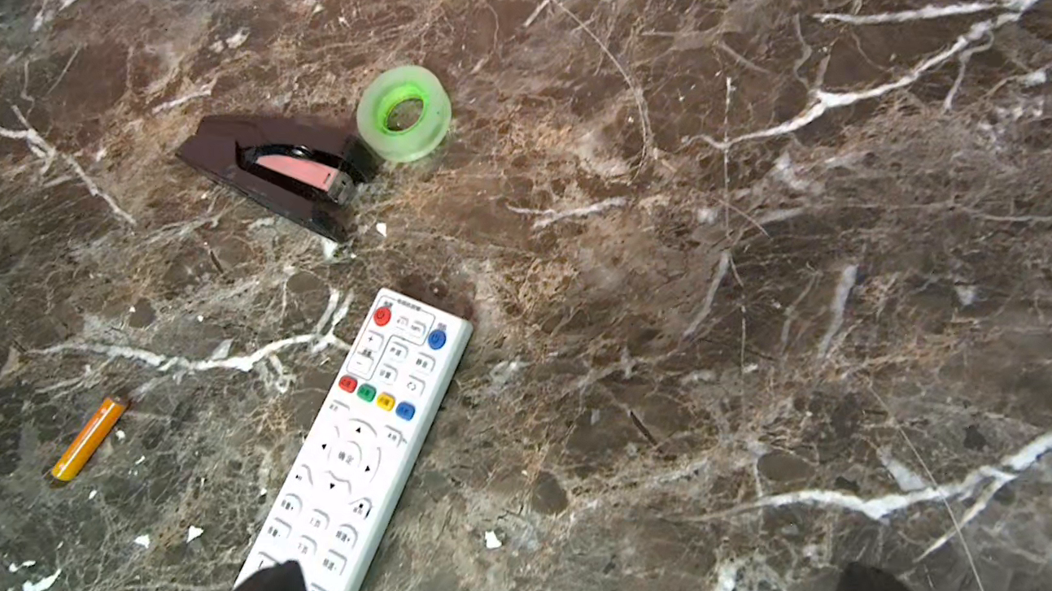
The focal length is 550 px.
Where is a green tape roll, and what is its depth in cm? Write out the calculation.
Pixel: (406, 83)
Opposite edges: (370, 148), (438, 80)
Apparent size = sqrt((438 - 370)^2 + (148 - 80)^2) = 96 px
Actual size: about 5.0 cm
Distance from the camera = focal length * actual size / apparent size = 550 * 5.0 / 96 = 28.6 cm
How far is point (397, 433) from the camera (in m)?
0.239
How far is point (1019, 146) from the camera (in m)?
0.244
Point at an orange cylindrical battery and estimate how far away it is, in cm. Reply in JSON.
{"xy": [102, 422], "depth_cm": 28.3}
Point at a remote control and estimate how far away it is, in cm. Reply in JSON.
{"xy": [352, 466], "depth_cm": 23.8}
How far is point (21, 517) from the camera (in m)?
0.284
